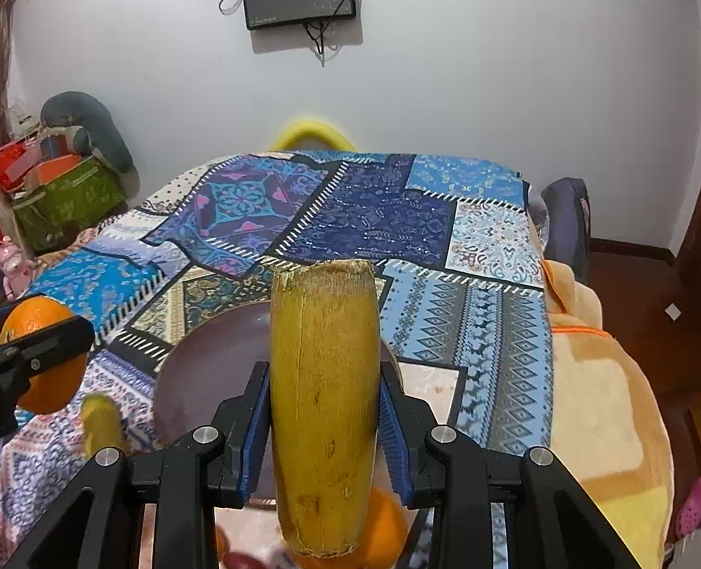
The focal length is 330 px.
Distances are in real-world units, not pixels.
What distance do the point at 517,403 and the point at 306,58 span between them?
1.24m

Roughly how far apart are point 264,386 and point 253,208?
41.1cm

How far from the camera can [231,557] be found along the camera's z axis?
0.454ft

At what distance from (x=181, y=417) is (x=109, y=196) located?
5.063ft

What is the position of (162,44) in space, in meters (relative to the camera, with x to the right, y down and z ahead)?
(-0.737, -1.002, 0.933)

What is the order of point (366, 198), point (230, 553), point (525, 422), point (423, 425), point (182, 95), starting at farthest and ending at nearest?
point (182, 95) → point (366, 198) → point (525, 422) → point (230, 553) → point (423, 425)

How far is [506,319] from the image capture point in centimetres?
30.3

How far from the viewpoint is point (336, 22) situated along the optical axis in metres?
0.91

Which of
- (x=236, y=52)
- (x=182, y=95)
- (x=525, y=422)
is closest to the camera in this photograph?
(x=525, y=422)

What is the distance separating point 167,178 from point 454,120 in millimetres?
1272

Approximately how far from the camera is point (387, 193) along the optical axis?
48.4 centimetres

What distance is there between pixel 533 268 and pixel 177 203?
1.711 ft

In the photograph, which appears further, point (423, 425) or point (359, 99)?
point (359, 99)

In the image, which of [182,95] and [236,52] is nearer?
[236,52]

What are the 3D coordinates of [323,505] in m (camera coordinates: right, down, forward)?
(-0.007, 0.073, 0.093)

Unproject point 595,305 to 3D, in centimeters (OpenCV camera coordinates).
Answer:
(34.8, 2.7, 37.5)

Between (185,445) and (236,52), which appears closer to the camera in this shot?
(185,445)

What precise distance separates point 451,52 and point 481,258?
100.5cm

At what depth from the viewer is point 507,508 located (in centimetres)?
6.5

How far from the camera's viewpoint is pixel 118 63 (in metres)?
0.95

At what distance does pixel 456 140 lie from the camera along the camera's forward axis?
116.8 centimetres

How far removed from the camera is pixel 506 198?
1.439ft

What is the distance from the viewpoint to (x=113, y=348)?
275 mm
